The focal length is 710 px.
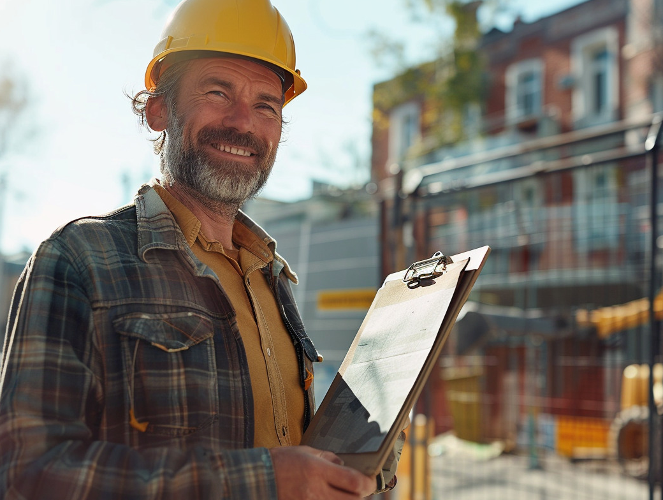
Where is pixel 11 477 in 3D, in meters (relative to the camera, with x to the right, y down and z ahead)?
(-0.60, 0.43, 1.30)

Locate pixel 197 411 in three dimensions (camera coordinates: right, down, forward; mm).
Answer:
(-293, 353, 1537)

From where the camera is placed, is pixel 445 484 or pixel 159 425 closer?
pixel 159 425

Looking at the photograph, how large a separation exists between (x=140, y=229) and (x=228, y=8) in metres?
0.69

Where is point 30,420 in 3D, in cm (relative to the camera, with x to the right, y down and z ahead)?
(-57, 32, 132)

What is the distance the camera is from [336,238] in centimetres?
792

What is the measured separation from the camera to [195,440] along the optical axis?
1535 millimetres

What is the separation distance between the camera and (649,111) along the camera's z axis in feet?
61.7

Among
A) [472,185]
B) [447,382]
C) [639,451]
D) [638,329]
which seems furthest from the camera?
[447,382]

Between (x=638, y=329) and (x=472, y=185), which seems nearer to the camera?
(x=472, y=185)

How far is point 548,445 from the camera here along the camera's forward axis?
29.5 ft

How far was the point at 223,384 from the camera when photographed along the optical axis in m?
1.62

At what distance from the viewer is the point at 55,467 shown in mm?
1290

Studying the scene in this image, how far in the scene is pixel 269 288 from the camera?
212 centimetres

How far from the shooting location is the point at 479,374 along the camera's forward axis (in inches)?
458

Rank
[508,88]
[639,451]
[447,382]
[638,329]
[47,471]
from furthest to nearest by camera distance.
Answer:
[508,88]
[447,382]
[639,451]
[638,329]
[47,471]

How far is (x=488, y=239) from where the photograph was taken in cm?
646

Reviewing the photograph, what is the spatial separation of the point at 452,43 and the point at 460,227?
15986mm

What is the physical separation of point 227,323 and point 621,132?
350 cm

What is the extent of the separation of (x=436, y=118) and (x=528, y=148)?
1863 centimetres

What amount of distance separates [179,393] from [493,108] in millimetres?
23451

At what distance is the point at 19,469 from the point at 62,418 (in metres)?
0.12

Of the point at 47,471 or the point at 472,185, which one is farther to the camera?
the point at 472,185
